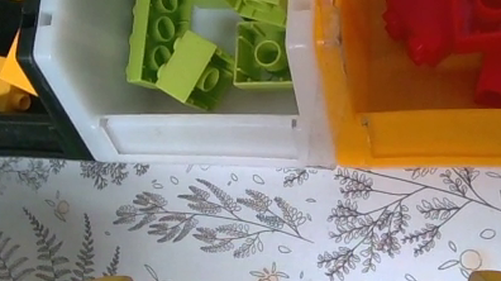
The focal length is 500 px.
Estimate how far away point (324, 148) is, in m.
0.204
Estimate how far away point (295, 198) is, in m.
0.245
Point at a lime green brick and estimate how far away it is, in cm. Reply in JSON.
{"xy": [197, 74], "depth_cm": 23.3}
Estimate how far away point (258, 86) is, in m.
0.236
